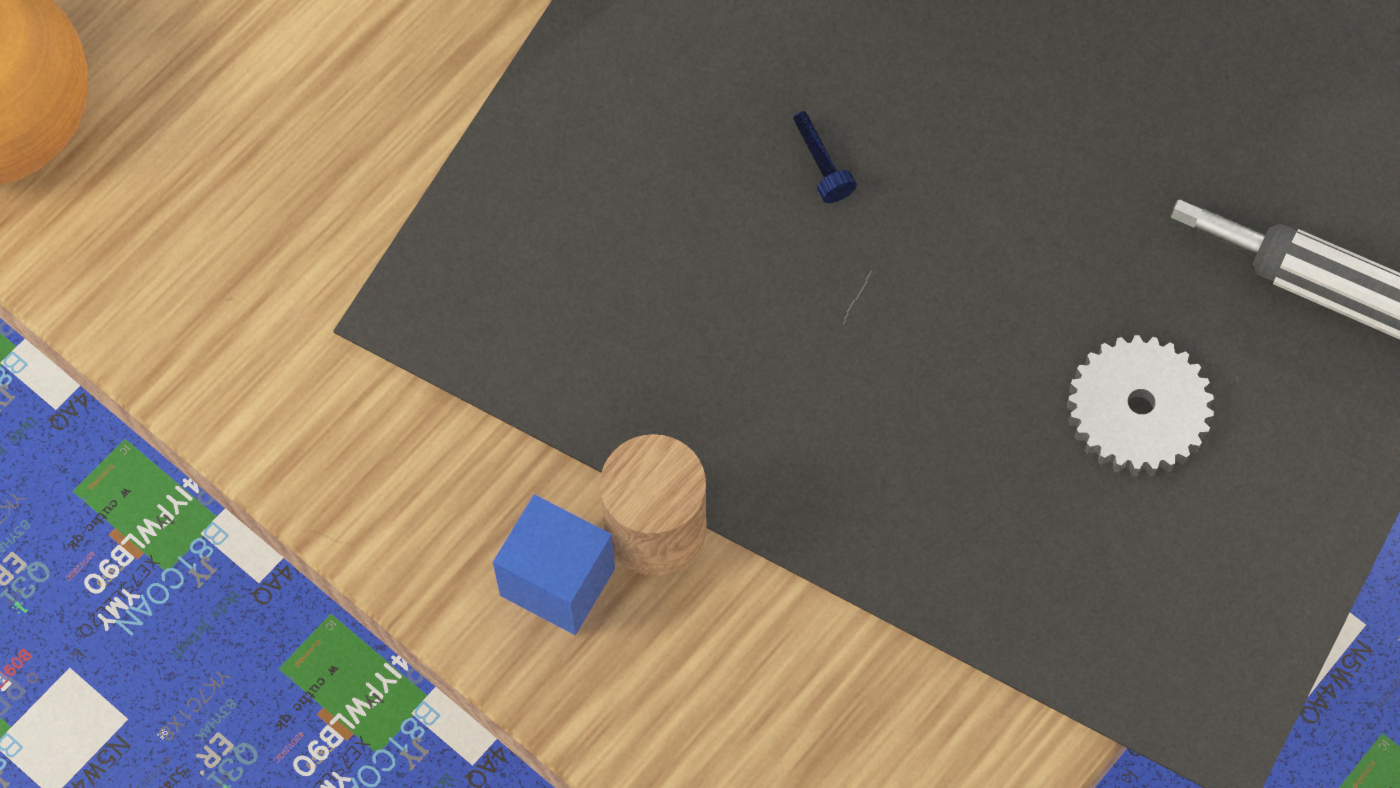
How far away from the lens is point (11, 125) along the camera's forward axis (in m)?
1.07

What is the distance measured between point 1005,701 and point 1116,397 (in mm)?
122

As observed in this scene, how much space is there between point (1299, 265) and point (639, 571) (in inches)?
10.62

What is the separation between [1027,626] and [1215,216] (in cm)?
17.4

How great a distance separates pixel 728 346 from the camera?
1.09 meters

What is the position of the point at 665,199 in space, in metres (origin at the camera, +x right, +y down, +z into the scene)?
(-0.013, -0.074, 1.116)

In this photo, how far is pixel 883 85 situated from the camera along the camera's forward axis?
1.13 metres

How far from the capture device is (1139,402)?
1082 millimetres

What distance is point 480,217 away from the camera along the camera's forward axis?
3.653 ft

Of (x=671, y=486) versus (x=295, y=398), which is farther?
(x=295, y=398)

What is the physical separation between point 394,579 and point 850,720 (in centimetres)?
17.3

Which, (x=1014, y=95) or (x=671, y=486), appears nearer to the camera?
(x=671, y=486)

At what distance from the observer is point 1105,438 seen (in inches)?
42.06

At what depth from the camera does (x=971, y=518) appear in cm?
106.5

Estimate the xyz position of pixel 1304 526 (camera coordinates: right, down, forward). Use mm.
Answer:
(220, 48, 1063)

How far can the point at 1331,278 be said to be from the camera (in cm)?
107.8
